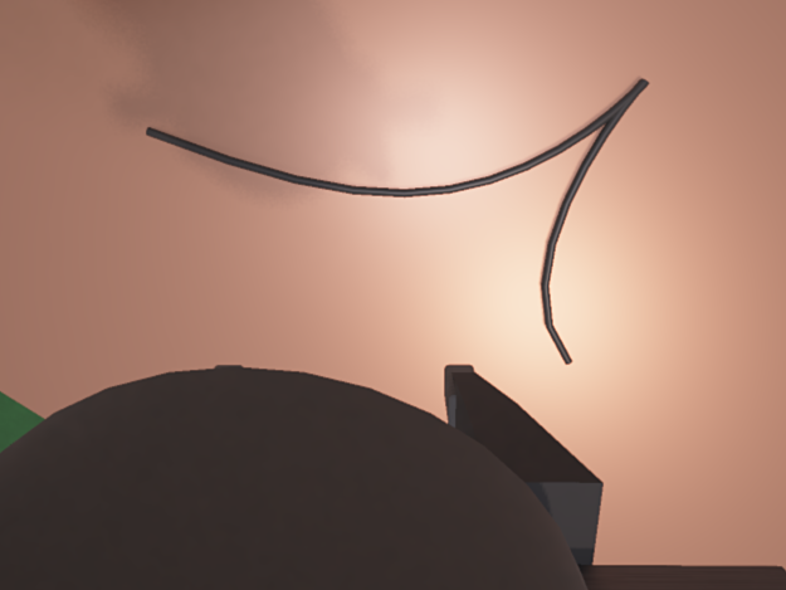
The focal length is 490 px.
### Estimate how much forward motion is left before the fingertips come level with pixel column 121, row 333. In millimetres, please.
125

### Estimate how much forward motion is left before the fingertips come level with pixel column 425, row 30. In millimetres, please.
116

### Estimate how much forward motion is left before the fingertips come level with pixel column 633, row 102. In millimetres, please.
109

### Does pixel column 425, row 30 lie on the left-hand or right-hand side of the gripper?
right

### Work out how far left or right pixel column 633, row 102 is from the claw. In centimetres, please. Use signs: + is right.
11.0

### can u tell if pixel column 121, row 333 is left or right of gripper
left

